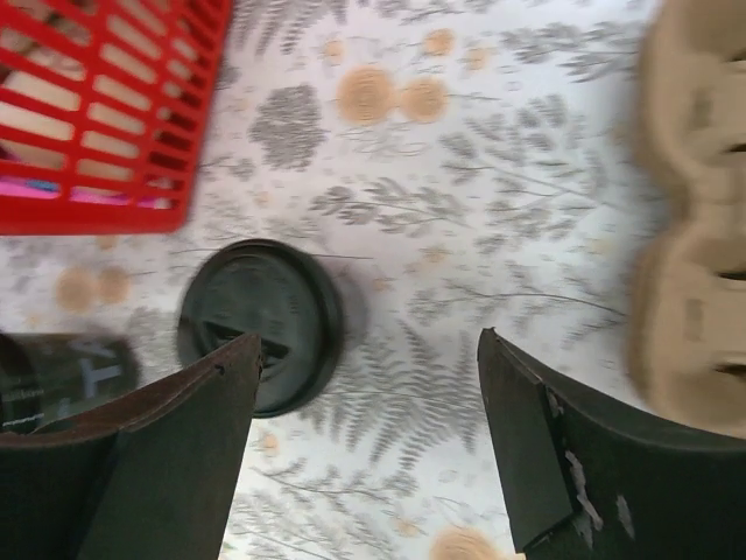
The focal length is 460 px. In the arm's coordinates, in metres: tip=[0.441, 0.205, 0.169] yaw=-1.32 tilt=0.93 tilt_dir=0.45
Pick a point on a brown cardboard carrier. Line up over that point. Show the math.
Brown cardboard carrier: at (688, 321)
Where the gripper would land: (435, 322)
Offset right in the picture ≈ 0.122 m
Offset up in the picture ≈ 0.005 m
Picture right, in the arm's axes = (cos(yaw), sin(yaw)) = (cos(-1.32), sin(-1.32)) = (0.248, -0.969)
Picture up, in the arm's axes = (-sin(yaw), cos(yaw)) = (0.969, 0.248)
Move = offset right · picture right + offset up · picture up = 0.122 · (0.248, -0.969) + 0.005 · (0.969, 0.248) = (0.035, -0.117) m
Goal = tip + move = (0.441, 0.205) + (0.035, -0.117) = (0.476, 0.088) m
Distance to move = √(0.035² + (-0.117)²) = 0.122 m
Already lined up (within 0.02 m)? 0.122 ≥ 0.02, so no
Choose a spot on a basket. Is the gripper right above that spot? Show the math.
Basket: at (107, 88)
Where the gripper would land: (435, 322)
Offset right in the picture ≈ -0.163 m
Offset up in the picture ≈ 0.129 m
Picture right, in the arm's axes = (cos(yaw), sin(yaw)) = (cos(-1.32), sin(-1.32)) = (0.248, -0.969)
Picture up, in the arm's axes = (-sin(yaw), cos(yaw)) = (0.969, 0.248)
Move = offset right · picture right + offset up · picture up = -0.163 · (0.248, -0.969) + 0.129 · (0.969, 0.248) = (0.085, 0.190) m
Goal = tip + move = (0.441, 0.205) + (0.085, 0.190) = (0.526, 0.395) m
Distance to move = √(0.085² + 0.190²) = 0.208 m
Lined up (within 0.02 m)? 0.208 ≥ 0.02, so no
